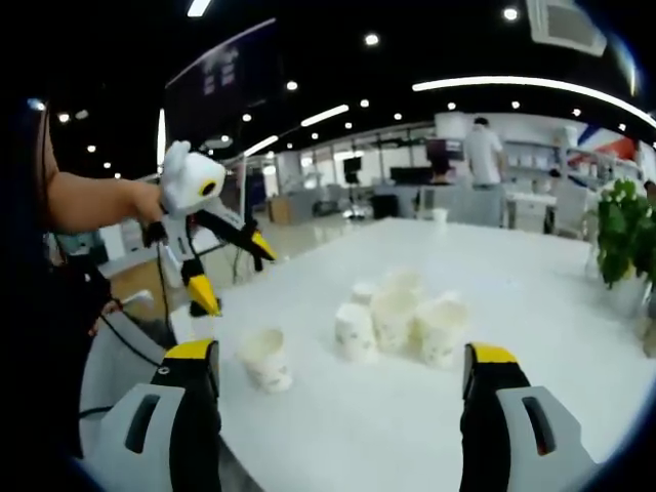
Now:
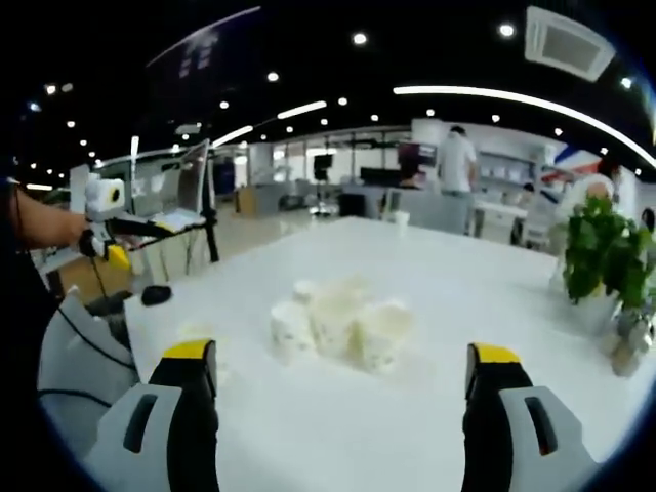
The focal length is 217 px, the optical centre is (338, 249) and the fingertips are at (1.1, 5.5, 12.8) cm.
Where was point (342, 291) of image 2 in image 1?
[399, 289]
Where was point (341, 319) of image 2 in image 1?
[401, 316]
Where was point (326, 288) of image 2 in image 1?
[383, 288]
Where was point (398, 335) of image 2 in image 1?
[456, 328]
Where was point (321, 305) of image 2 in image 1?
[381, 304]
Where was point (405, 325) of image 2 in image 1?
[462, 318]
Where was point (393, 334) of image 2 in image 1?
[451, 328]
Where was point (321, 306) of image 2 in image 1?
[381, 305]
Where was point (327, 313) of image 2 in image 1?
[387, 311]
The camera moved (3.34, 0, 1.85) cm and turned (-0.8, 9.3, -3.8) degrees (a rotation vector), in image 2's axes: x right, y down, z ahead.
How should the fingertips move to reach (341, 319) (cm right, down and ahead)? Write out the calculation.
Match in image 1: (401, 316)
Lens distortion: too large to triangulate
Estimated depth ≈ 28.4 cm
Right of the camera ≈ 0.5 cm
Down from the camera ≈ 9.5 cm
Offset = (right, down, depth) - fingertips = (0.5, 9.5, 28.4) - (1.1, 5.5, 12.8) = (-0.6, 4.0, 15.6) cm
Is that point where the fingertips would close? no
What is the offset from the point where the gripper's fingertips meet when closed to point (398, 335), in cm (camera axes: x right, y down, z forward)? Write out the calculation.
Match in image 1: (456, 328)
Lens distortion: too large to triangulate
Estimated depth ≈ 24.9 cm
Right of the camera ≈ 7.5 cm
Down from the camera ≈ 10.8 cm
Offset = (right, down, depth) - fingertips = (7.5, 10.8, 24.9) - (1.1, 5.5, 12.8) = (6.4, 5.3, 12.1) cm
Is that point where the fingertips would close? no
